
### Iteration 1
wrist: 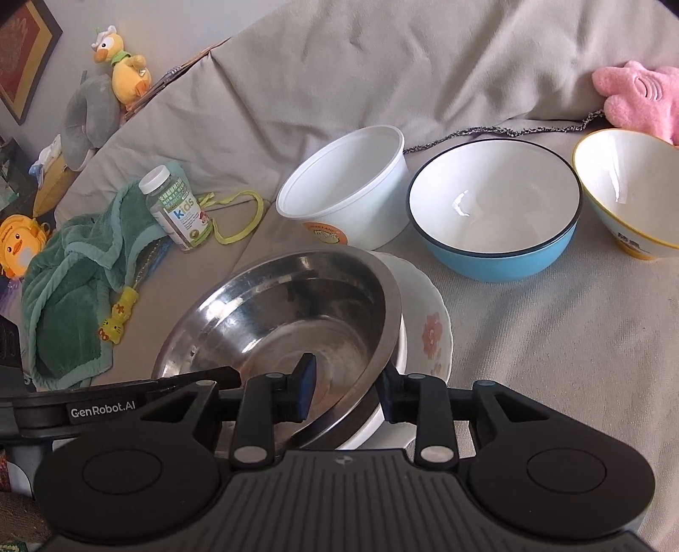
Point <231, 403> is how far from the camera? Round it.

roughly 9 centimetres


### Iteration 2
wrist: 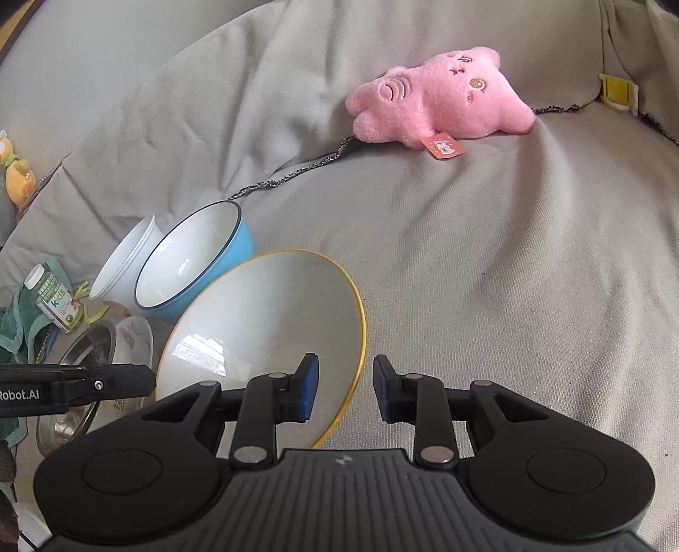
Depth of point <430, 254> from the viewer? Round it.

roughly 26 centimetres

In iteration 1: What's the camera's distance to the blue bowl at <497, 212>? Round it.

roughly 27 centimetres

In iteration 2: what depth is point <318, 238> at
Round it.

roughly 32 centimetres

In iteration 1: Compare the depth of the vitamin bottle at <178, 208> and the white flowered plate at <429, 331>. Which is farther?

the vitamin bottle

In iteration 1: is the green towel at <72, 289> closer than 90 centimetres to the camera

yes

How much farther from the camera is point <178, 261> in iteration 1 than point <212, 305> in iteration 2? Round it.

35 centimetres

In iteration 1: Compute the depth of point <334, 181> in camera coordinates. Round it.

roughly 37 centimetres

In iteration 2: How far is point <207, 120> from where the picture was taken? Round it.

roughly 42 centimetres

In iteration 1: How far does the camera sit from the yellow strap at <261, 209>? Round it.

roughly 53 centimetres

